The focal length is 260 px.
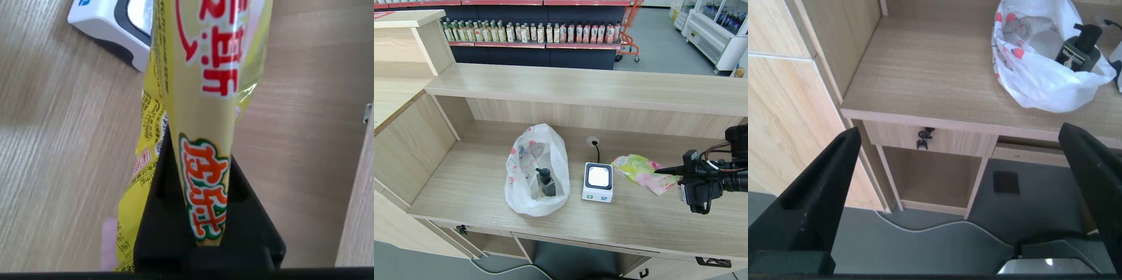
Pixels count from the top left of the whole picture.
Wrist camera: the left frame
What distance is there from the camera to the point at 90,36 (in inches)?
10.12

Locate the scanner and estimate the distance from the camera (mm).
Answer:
[114, 23], 225 mm

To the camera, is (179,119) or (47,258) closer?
(179,119)

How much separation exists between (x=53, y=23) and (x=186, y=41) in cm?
23.7

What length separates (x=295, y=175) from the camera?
1.359 ft

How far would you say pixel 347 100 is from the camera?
397 millimetres

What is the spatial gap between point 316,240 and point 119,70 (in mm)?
355

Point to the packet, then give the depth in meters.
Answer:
[211,78], 0.047 meters

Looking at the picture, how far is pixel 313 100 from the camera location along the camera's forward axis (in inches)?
16.88

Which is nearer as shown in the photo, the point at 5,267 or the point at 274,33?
the point at 5,267

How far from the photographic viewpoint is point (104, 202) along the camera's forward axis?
30.9 cm

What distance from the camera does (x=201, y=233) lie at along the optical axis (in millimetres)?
67

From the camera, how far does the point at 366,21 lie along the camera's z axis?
1.364 feet

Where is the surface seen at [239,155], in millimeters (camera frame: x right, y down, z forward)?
(94, 29, 472)

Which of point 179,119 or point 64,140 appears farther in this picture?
point 64,140

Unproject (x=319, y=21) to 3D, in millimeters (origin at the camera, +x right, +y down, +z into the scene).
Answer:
(232, -209, 463)

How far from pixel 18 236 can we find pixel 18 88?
0.463 ft

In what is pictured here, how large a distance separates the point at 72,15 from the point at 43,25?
2.9 centimetres

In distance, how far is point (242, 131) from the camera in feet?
1.586
